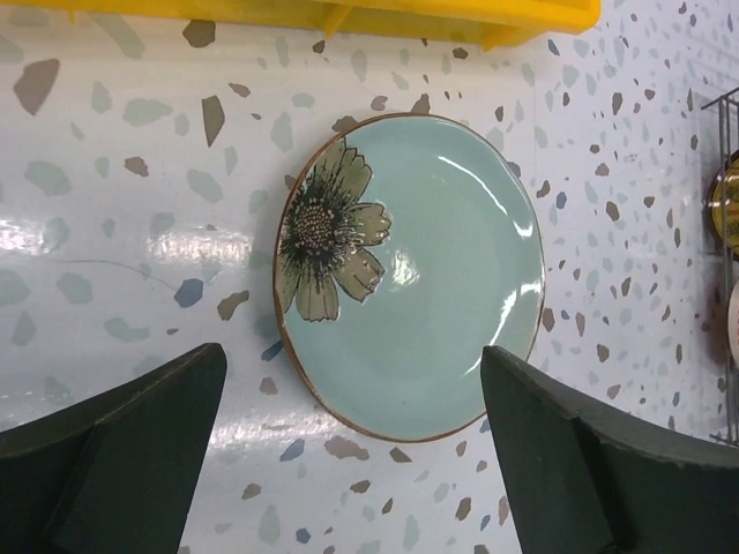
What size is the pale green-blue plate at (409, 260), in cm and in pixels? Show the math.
Actual size ≈ 19.2 cm
Opposite edges: (397, 440), (420, 115)
Apparent size = √((420 - 397)² + (440 - 115)²) = 326 px
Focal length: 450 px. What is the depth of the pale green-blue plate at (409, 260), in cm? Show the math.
Depth = focal length × actual size / apparent size = 450 × 19.2 / 326 = 26.5 cm
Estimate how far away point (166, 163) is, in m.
0.22
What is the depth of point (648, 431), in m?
0.08
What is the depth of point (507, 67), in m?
0.34
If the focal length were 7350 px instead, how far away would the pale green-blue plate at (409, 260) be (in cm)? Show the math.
Depth = focal length × actual size / apparent size = 7350 × 19.2 / 326 = 432.9 cm
